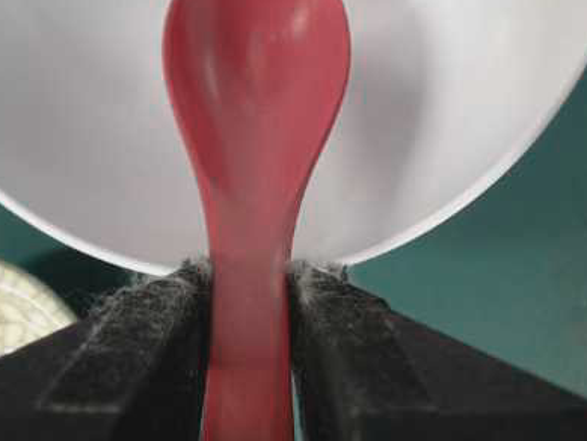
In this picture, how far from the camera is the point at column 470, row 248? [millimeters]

The camera is 265 millimeters from the point at column 470, row 248.

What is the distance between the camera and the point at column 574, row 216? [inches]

I'd estimate 10.2 inches.

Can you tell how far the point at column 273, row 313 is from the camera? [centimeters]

Approximately 16.1 centimeters.

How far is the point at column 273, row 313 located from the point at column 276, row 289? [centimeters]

It's about 0.4 centimeters.

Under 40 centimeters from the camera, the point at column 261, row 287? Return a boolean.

True

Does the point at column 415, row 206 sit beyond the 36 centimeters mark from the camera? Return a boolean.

False

